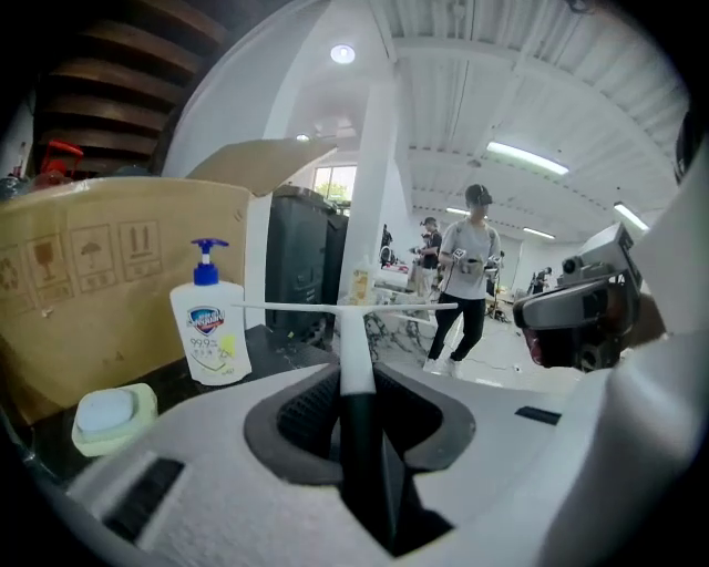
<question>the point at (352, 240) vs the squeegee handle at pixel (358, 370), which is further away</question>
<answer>The point at (352, 240)</answer>
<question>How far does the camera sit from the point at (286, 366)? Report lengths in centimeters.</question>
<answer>25.3 cm</answer>
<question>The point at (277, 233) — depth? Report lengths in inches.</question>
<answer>30.4 in</answer>
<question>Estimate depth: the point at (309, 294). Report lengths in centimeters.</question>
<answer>104.4 cm</answer>
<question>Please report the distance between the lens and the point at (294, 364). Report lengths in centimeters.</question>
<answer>26.0 cm</answer>
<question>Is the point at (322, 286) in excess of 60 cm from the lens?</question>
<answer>Yes</answer>
